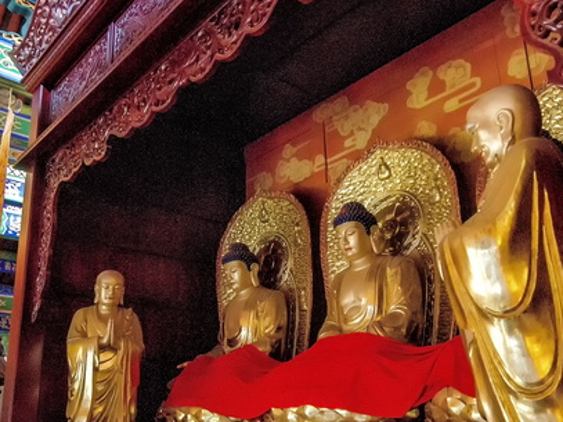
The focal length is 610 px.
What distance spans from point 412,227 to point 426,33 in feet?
3.69

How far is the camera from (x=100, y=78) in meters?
3.16

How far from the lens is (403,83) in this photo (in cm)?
378

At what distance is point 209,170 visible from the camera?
15.0 feet

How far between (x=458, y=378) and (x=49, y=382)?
2.59 metres

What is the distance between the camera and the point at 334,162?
13.3 feet

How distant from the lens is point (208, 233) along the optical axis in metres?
4.52

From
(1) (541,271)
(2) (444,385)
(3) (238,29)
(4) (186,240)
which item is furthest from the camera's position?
(4) (186,240)

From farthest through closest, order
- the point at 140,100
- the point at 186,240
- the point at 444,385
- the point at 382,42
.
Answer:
1. the point at 186,240
2. the point at 382,42
3. the point at 140,100
4. the point at 444,385

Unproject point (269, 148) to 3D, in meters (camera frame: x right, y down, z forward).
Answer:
(-0.10, -0.45, 4.56)

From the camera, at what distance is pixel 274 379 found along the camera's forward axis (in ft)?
8.40

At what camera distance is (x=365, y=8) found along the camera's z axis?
10.9ft

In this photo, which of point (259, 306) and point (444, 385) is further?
point (259, 306)

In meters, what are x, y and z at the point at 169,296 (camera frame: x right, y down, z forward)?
(-0.78, 0.60, 4.17)

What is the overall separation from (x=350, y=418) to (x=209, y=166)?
2661 millimetres

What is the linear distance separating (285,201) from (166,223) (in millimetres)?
888

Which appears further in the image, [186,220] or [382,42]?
[186,220]

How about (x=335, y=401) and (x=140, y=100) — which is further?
(x=140, y=100)

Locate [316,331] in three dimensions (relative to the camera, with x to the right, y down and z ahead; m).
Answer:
(0.21, 0.76, 3.76)

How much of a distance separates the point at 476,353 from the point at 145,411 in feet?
9.16

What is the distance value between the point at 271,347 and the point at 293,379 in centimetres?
113

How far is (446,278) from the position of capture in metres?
1.57

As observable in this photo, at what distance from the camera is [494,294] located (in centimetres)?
142
